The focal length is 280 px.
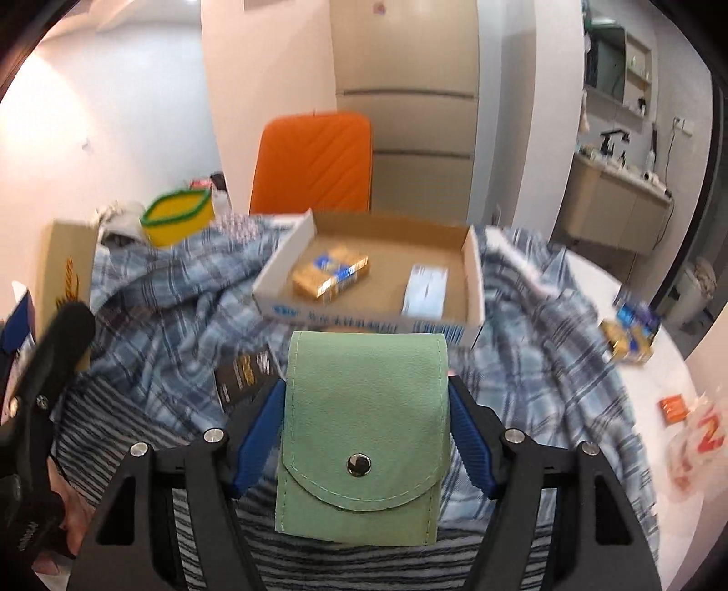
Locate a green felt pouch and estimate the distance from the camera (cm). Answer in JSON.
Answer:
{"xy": [364, 432], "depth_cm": 10.3}

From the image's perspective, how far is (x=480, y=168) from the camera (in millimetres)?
1392

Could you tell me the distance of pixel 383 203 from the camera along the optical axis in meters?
1.117

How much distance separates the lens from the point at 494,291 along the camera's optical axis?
32.4 centimetres

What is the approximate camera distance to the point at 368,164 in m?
0.567

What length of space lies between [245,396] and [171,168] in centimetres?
331.8

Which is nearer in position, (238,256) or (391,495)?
(391,495)

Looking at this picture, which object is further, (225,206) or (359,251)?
(225,206)

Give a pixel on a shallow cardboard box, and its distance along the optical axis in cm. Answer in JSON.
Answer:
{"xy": [373, 277], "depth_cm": 35.7}

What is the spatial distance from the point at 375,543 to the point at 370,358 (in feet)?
0.266

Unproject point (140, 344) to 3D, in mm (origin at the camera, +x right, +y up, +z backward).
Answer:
(-268, -46, -254)

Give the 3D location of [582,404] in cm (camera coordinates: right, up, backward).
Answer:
(20.8, -9.4, -19.4)

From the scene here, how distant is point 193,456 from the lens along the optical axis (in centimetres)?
5.9

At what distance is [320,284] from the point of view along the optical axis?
0.320 m

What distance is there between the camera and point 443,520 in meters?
0.155

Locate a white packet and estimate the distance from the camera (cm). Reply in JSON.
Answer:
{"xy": [426, 291], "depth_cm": 29.3}

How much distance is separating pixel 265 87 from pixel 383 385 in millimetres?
1764

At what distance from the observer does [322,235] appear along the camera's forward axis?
428 millimetres

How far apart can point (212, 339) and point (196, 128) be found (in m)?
3.456

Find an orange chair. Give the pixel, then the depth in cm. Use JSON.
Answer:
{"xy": [314, 162], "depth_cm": 62.3}

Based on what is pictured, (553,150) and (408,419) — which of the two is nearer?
(408,419)
